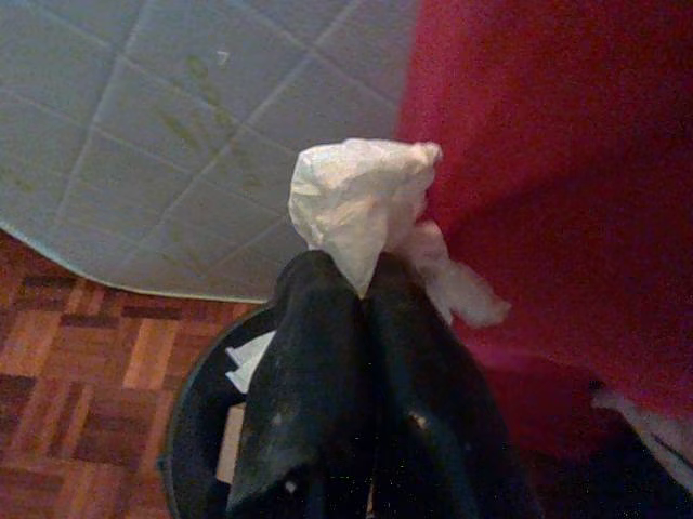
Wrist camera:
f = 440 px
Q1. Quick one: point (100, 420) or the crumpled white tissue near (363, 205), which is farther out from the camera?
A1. point (100, 420)

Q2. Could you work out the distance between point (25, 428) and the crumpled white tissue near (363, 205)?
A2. 91.2 centimetres

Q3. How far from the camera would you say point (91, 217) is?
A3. 56.3 centimetres

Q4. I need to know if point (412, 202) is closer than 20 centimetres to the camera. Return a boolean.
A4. true

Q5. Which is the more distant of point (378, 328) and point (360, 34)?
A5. point (360, 34)

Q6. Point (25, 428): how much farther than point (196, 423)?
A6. 27.9 centimetres

